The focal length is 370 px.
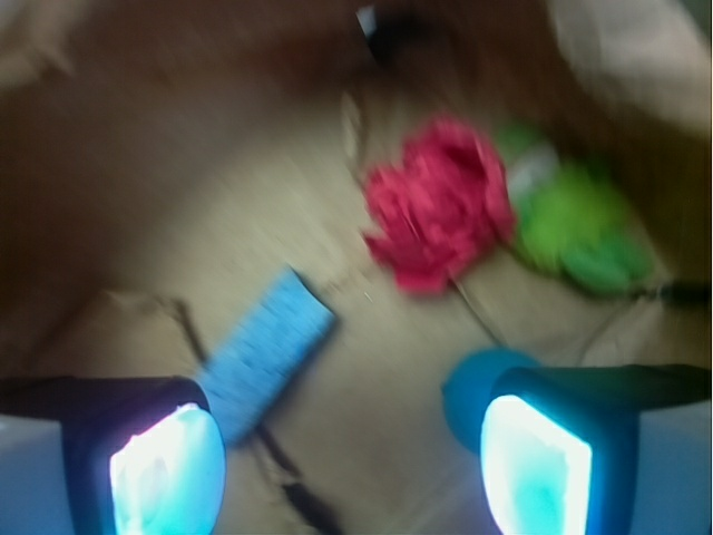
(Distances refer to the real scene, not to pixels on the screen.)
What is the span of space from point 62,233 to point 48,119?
0.049 meters

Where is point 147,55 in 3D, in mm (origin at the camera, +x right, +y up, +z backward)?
(-66, 75, -120)

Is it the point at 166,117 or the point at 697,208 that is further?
the point at 166,117

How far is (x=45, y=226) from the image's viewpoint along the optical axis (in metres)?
0.138

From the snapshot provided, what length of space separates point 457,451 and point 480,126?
0.136 metres

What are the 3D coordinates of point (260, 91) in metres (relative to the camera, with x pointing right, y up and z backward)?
(-0.035, 0.080, -0.160)

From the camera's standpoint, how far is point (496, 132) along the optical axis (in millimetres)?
145

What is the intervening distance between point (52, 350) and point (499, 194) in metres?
0.187

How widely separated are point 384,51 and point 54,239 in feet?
0.529

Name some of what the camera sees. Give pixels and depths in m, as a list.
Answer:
- teal ball [474, 390]: 0.124 m
- blue sponge [269, 351]: 0.135 m
- red artificial flower [440, 205]: 0.113 m

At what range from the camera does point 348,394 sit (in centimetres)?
15.4

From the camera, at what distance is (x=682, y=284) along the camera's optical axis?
125mm

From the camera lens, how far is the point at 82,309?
0.512 feet

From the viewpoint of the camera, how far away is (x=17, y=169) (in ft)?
0.384

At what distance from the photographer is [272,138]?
0.550 feet

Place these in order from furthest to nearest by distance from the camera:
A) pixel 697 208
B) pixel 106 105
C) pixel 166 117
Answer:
pixel 166 117, pixel 106 105, pixel 697 208

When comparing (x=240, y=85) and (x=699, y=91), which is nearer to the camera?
(x=699, y=91)

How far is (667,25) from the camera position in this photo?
0.210 ft
